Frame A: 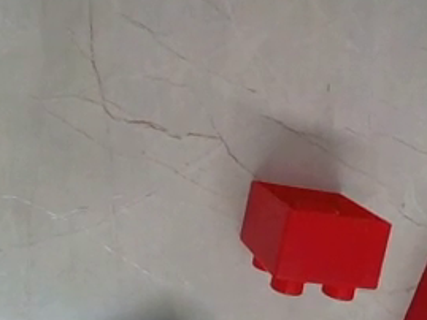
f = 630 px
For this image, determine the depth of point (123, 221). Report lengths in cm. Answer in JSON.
{"value_cm": 18.8}
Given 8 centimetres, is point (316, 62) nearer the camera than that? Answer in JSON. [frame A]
{"value": false}
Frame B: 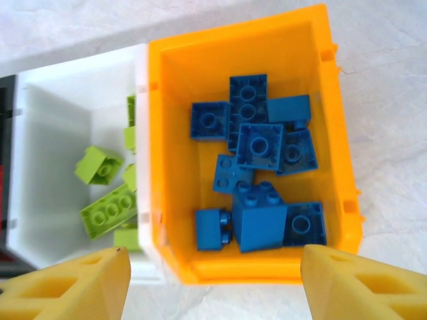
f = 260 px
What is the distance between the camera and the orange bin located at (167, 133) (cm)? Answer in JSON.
{"value_cm": 18.0}
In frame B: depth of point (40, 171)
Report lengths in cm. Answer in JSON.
{"value_cm": 21.7}
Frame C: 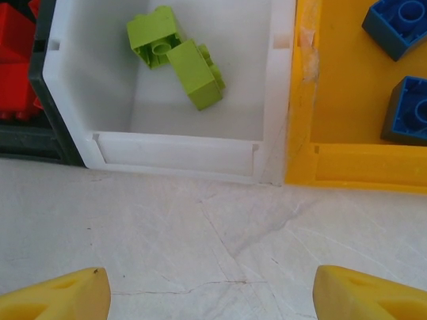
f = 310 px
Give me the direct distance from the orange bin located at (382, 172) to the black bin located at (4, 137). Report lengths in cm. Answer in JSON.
{"value_cm": 22.6}
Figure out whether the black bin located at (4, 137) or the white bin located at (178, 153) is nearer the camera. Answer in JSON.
{"value": "white bin"}
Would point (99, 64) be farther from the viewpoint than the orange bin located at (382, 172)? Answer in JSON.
{"value": true}
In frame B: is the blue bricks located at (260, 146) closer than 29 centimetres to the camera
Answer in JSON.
{"value": true}
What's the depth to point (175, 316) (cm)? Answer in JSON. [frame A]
{"value_cm": 19.9}
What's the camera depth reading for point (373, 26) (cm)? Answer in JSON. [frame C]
{"value_cm": 18.6}
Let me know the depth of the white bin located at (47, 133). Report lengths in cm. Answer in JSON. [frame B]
{"value_cm": 22.6}
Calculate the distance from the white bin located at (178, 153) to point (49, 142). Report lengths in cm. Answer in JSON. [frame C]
{"value_cm": 8.6}
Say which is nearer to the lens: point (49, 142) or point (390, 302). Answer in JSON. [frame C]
{"value": "point (390, 302)"}
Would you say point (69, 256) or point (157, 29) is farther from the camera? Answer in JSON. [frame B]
{"value": "point (157, 29)"}
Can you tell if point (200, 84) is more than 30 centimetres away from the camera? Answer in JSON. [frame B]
{"value": false}
